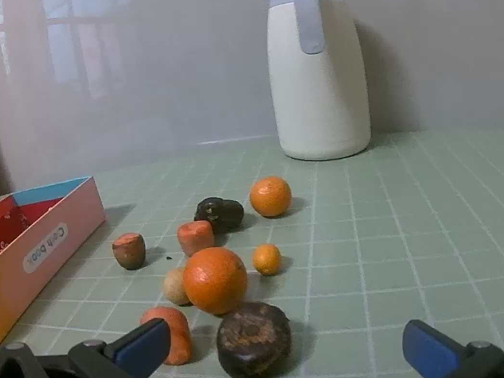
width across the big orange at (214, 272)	3.9 cm.
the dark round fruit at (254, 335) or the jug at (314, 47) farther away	The jug.
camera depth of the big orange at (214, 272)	20.6 cm.
